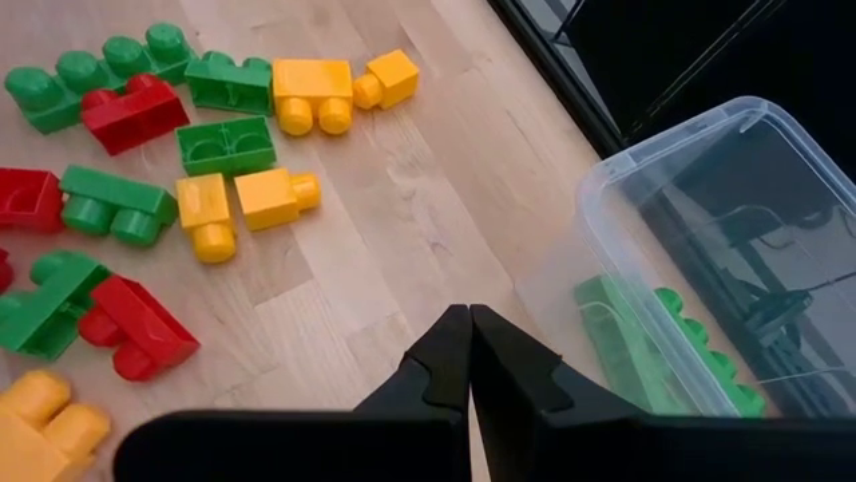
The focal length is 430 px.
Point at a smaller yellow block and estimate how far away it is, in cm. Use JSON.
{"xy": [277, 193], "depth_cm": 31.2}
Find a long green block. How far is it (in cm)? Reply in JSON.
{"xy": [43, 312], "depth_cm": 25.2}
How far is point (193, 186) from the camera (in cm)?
30.1
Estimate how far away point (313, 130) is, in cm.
37.4
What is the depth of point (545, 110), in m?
0.438
